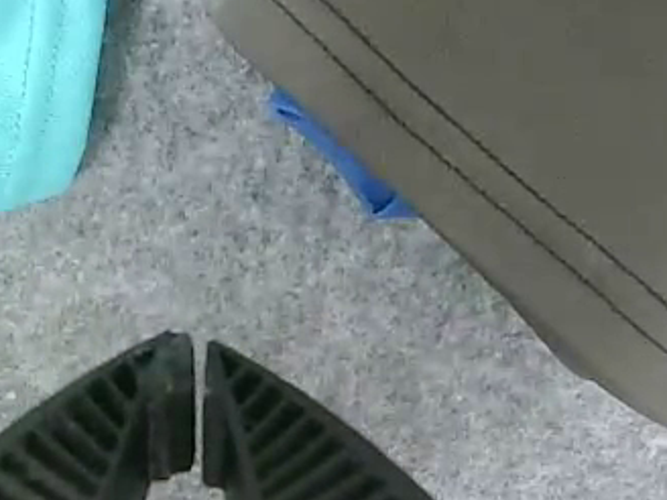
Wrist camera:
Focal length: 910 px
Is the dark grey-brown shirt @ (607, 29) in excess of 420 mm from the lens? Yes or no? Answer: No
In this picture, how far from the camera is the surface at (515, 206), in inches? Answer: Roughly 7.3 in
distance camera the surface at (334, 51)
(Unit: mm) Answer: Roughly 177 mm
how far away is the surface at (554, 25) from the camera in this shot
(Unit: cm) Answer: Roughly 17.9 cm
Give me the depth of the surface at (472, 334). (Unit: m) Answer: Roughly 0.263 m
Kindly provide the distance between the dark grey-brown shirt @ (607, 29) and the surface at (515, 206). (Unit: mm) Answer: Roughly 38 mm
